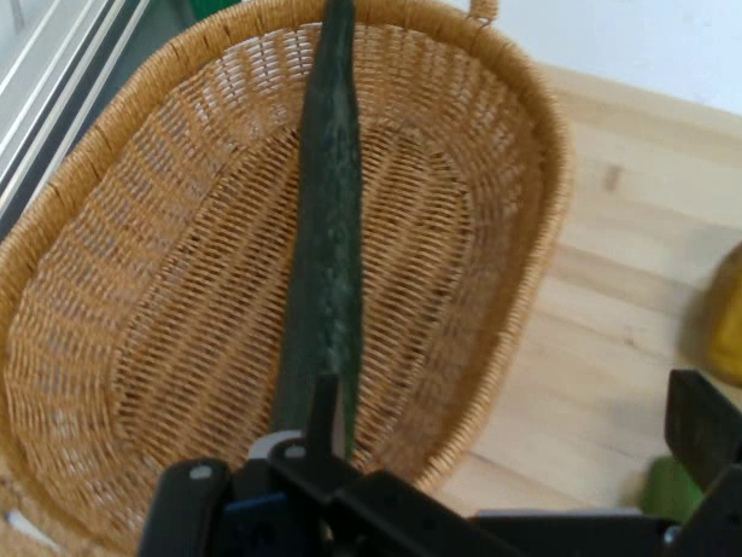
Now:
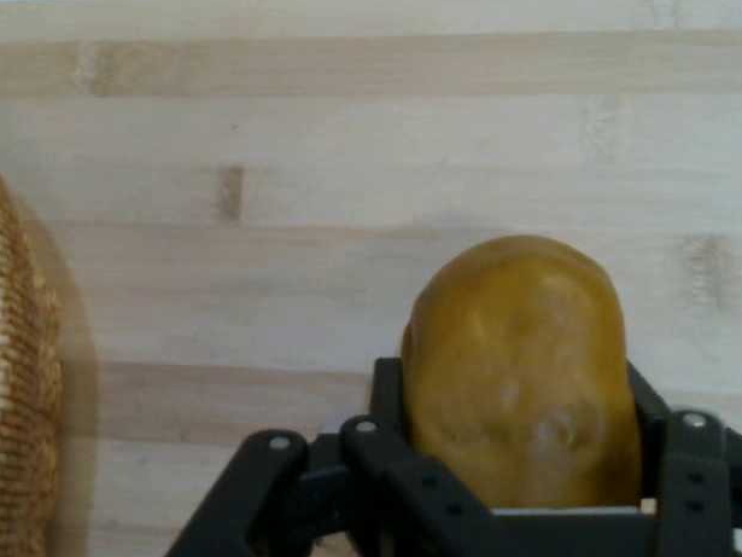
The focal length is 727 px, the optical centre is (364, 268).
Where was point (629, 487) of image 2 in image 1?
out of view
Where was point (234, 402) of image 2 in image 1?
[598, 271]
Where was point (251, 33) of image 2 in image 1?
[639, 108]
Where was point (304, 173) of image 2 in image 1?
[656, 180]
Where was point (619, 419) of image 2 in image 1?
out of view
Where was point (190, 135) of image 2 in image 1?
[595, 145]
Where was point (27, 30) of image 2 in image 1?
hidden
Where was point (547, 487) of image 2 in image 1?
out of view
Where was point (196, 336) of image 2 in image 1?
[582, 236]
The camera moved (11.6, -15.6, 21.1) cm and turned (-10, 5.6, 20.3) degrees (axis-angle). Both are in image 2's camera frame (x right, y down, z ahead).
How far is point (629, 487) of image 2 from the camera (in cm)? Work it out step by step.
Match in image 1: out of view, so can't triangulate
Estimated depth ≈ 14.6 cm
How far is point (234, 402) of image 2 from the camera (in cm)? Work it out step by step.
Match in image 1: (598, 271)
Lens distortion: small
With the camera's turn undone = (598, 271) rotated by (10, -5.6, -20.3) degrees = (492, 78)
Disparity in y = 78 - 402 = -324 px
Pixels from centre = 78 - 268 = -190 px
Depth = (focal length · move down - pixels from centre · move ahead) / disparity = (727 · (-15.6) - (-190) · 21.1) / (-324) = (-11341.2 - (-4009)) / (-324) = -7332.2 / (-324) = 22.6 cm
